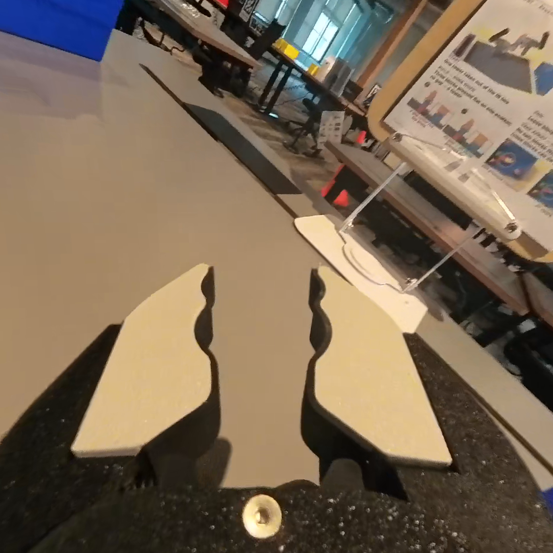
The grey table at pixel 20,195 sits 23.2 cm from the camera.
Pixel 377,467 is at a depth of 6.3 cm.
The depth of pixel 222,87 exceeds that of pixel 446,42 by 241.9 cm.
The straight-line distance between the grey table at pixel 20,195 and pixel 222,87 is 310.3 cm.
Measured in 3D, the distance from pixel 239,309 to the picture board at pixel 526,78 is 46.2 cm.
Of the two, the picture board at pixel 526,78 and pixel 140,367, the farther is the picture board at pixel 526,78.
